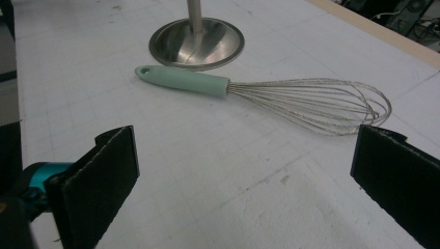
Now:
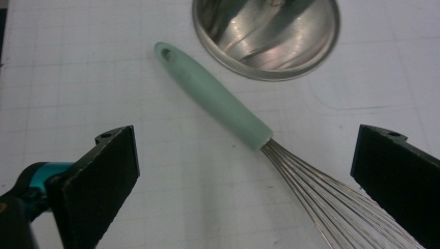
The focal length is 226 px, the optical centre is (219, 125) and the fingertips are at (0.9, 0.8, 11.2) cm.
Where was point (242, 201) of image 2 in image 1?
[233, 129]
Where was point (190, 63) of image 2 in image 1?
[163, 68]
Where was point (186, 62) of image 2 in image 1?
[160, 68]
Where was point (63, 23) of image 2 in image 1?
[63, 84]
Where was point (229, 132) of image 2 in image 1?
[204, 99]
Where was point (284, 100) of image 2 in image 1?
[230, 73]
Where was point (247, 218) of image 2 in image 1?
[242, 137]
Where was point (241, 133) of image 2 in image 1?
[210, 89]
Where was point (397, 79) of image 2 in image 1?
[287, 44]
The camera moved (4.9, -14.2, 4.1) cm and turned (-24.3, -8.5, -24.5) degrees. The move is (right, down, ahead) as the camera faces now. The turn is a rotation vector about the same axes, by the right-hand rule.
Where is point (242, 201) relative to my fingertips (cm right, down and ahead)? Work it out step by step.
Match in image 1: (233, 129)
Lens distortion: small
Without the rotation = (233, 129) rotated by (24.3, 8.5, 24.5) degrees = (288, 44)
Parallax in y = 44 − 201 = -157 px
Pixels from centre = 44 − 125 = -81 px
Depth = (focal length × move down − pixels from centre × move ahead) ÷ parallax = (226 × (-14.2) − (-81) × 4.1) ÷ (-157) = (-3209.2 − (-332.1)) ÷ (-157) = -2877.1 ÷ (-157) = 18.3 cm
Right of the camera = (x − centre x) × depth ÷ focal length = (242 − 219) × 18.3 ÷ 226 = 1.9 cm
Down from the camera = (y − centre y) × depth ÷ focal length = (201 − 125) × 18.3 ÷ 226 = 6.2 cm
From the fingertips = (right, down, depth) − fingertips = (1.9, 6.2, 18.3) − (0.9, 0.8, 11.2) = (1.0, 5.4, 7.1) cm
If I closed now, would that point be between the fingertips? no
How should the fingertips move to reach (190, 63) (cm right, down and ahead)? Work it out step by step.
Match in image 1: (163, 68)
Lens distortion: small
Without the rotation = (163, 68) rotated by (24.3, 8.5, 24.5) degrees = (246, -66)
Parallax in y = -66 − 63 = -129 px
Pixels from centre = -66 − 125 = -191 px
Depth = (focal length × move down − pixels from centre × move ahead) ÷ parallax = (226 × (-14.2) − (-191) × 4.1) ÷ (-129) = (-3209.2 − (-783.1)) ÷ (-129) = -2426.1 ÷ (-129) = 18.8 cm
Right of the camera = (x − centre x) × depth ÷ focal length = (190 − 219) × 18.8 ÷ 226 = -2.4 cm
Down from the camera = (y − centre y) × depth ÷ focal length = (63 − 125) × 18.8 ÷ 226 = -5.2 cm
From the fingertips = (right, down, depth) − fingertips = (-2.4, -5.2, 18.8) − (0.9, 0.8, 11.2) = (-3.3, -6.0, 7.6) cm
If I closed now, would that point be between the fingertips? no
